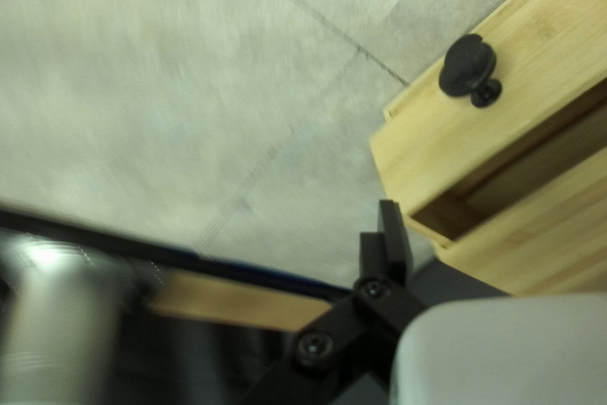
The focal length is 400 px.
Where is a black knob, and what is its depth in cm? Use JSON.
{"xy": [469, 65], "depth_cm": 19.9}
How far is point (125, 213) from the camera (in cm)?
41.3
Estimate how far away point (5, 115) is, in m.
0.312
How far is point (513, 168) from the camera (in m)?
0.315
